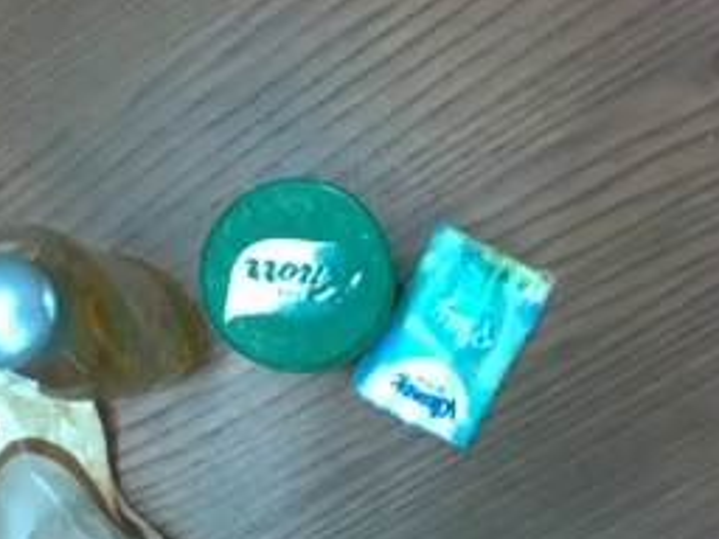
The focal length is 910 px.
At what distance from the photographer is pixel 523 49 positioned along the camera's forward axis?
15.65 inches

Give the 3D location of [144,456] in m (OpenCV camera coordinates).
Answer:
(-0.093, 0.081, 0.384)

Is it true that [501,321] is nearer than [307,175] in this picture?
Yes

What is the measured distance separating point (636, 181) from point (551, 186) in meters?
0.032

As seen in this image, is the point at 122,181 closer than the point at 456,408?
No

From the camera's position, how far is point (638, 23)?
1.305 ft

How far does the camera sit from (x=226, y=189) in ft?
1.291

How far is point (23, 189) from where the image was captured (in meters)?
0.394

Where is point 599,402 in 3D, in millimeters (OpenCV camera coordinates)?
(95, 54, 385)

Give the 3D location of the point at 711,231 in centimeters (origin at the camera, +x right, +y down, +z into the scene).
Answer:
(13.7, -1.4, 39.0)

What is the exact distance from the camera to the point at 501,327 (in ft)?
1.184

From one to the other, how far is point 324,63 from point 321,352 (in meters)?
0.150

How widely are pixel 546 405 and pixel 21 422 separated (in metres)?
0.213

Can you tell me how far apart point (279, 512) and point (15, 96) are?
0.219 metres

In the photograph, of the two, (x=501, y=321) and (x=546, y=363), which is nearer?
(x=501, y=321)

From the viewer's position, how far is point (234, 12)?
400mm

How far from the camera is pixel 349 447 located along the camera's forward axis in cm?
38.4

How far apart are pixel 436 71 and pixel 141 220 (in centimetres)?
13.9

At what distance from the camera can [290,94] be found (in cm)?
39.7

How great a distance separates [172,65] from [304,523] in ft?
0.676

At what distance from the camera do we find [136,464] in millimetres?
384
